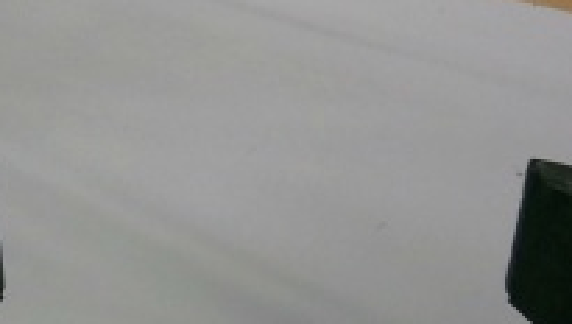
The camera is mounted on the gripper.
Q: How much distance separates the camera from the point at <65, 294>? Tell me briefly.
A: The depth of the point at <65, 294> is 9.7 in.
Q: 40 in — is the point at <408, 26> closer than that to the camera? Yes or no?
A: Yes.
Q: Is the point at <149, 202> less than 8 in away from where the picture was taken? Yes or no?
A: No.
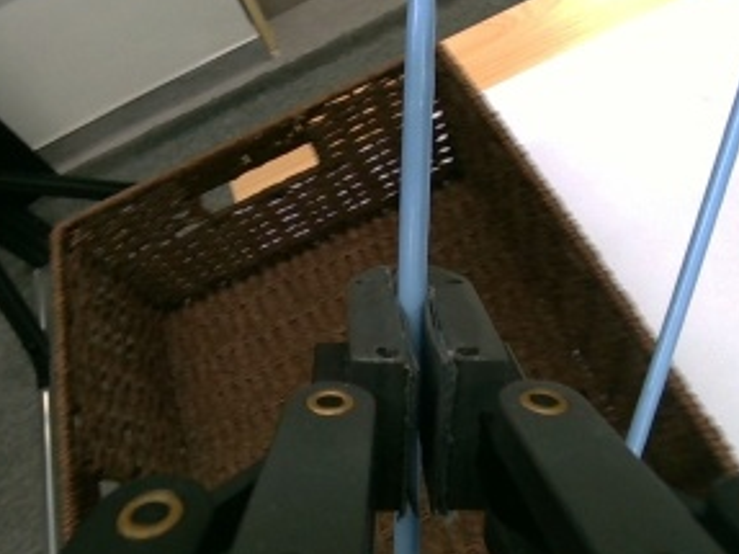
Q: How much distance separates the camera from the point at <297, 253>? Tell me briefly.
A: The depth of the point at <297, 253> is 16.4 in.
Q: 100 in — is the point at <24, 271> closer than that to the camera? Yes or no?
A: Yes.
Q: Is the point at <3, 336> less than 25 in away from where the picture was taken? Yes or no?
A: No.
